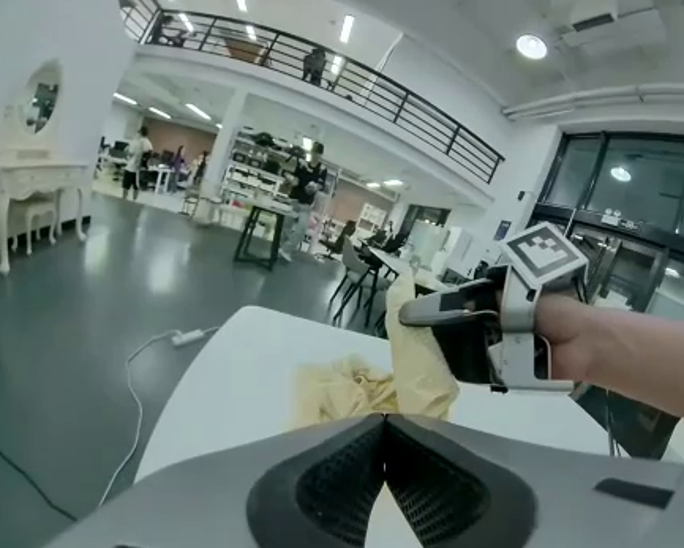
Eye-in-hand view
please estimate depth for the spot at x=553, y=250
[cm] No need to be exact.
17 cm.
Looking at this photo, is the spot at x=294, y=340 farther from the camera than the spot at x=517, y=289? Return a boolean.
True
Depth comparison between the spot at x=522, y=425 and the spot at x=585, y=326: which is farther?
The spot at x=522, y=425.
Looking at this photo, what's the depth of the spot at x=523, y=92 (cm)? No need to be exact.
380 cm.
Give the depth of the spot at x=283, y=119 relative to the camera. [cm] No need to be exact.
478 cm.
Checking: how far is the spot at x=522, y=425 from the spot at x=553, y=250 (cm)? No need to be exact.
49 cm.
